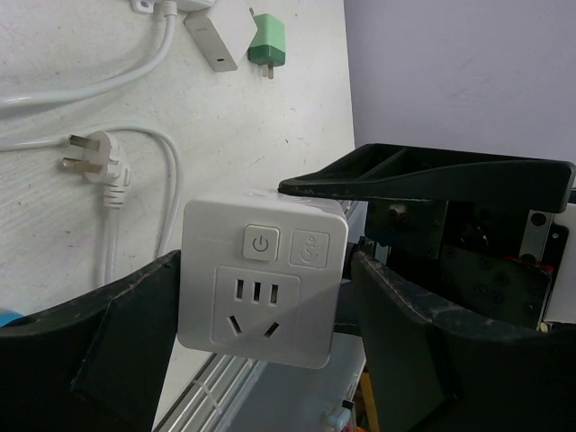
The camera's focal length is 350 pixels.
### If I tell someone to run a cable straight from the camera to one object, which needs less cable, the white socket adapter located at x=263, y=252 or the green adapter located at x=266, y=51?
the white socket adapter

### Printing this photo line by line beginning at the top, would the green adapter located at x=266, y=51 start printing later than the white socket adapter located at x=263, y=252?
no

